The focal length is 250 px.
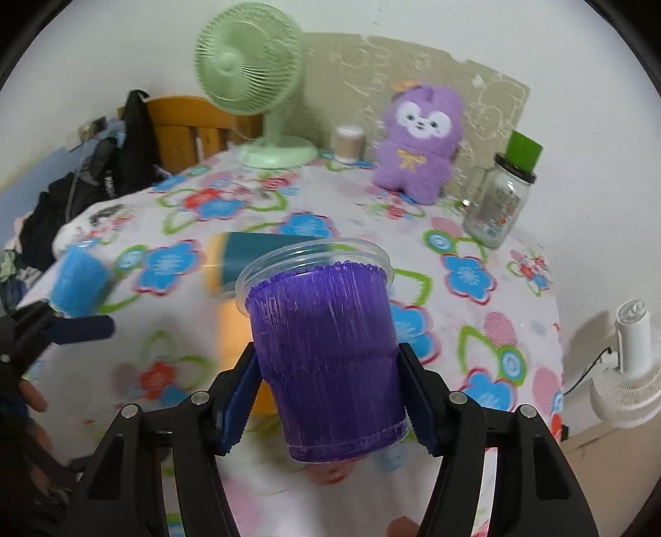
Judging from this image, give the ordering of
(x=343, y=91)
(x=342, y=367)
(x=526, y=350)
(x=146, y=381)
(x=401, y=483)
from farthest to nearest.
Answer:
1. (x=343, y=91)
2. (x=526, y=350)
3. (x=146, y=381)
4. (x=401, y=483)
5. (x=342, y=367)

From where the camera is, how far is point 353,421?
0.08 m

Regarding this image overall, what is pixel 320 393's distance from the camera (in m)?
0.08

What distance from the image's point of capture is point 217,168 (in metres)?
0.43

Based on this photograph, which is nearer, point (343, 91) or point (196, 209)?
point (196, 209)

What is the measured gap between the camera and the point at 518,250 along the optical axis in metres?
0.36

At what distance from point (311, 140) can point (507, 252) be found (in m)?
0.48

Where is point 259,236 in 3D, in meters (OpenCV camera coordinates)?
(-0.062, -0.042, 0.221)

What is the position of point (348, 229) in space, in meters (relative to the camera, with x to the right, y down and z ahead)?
(0.027, -0.071, 0.331)

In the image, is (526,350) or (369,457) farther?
(526,350)

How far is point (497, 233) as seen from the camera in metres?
0.32

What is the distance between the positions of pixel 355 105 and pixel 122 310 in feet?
1.75

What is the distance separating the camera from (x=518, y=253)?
355mm

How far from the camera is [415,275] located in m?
0.28

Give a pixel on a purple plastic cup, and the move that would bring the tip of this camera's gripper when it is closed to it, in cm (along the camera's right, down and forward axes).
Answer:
(326, 355), offset (-0.2, -1.2, -4.4)

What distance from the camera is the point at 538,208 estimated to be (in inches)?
14.49

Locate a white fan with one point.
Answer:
[628,371]

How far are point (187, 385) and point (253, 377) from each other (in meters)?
0.12

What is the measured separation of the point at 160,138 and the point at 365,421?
3.597 feet
